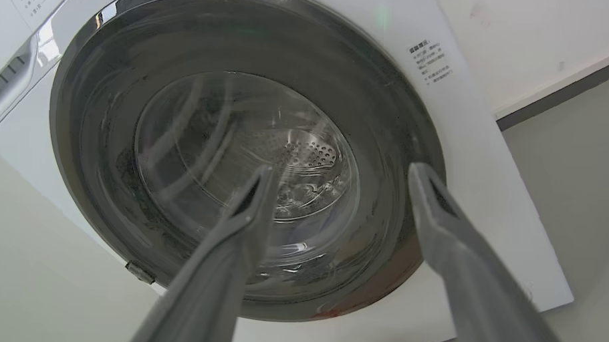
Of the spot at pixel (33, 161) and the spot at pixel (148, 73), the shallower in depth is the spot at pixel (148, 73).
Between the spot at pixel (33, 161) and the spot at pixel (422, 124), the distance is 54.4 cm.
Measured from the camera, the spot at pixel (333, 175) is 47.5 cm away.
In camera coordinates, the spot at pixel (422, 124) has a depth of 32.4 cm.
